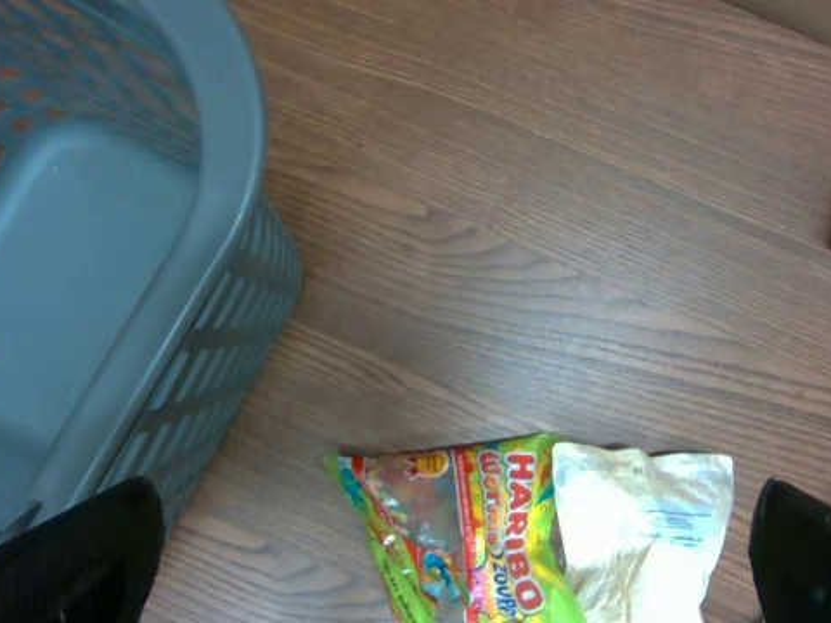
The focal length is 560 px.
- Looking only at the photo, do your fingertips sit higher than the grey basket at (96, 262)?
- No.
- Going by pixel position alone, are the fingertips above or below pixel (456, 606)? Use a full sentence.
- The fingertips appear above pixel (456, 606) in the frame.
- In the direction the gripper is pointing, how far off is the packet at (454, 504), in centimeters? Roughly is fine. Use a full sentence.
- For the fingertips to be even with the packet at (454, 504), the arm must advance 22 cm.
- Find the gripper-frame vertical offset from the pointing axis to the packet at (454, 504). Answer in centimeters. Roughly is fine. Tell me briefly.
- Go 22 cm down.
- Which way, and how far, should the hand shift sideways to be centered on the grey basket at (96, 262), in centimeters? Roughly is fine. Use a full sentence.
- The side-to-side move that centers the gripper on the grey basket at (96, 262) is 28 cm left.
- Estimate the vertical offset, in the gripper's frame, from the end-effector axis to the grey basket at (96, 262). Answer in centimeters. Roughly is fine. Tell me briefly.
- You'd move 8 cm down.
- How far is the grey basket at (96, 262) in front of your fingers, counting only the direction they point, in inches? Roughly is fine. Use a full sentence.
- The along-axis distance from the fingertips to the grey basket at (96, 262) works out to 13 in.
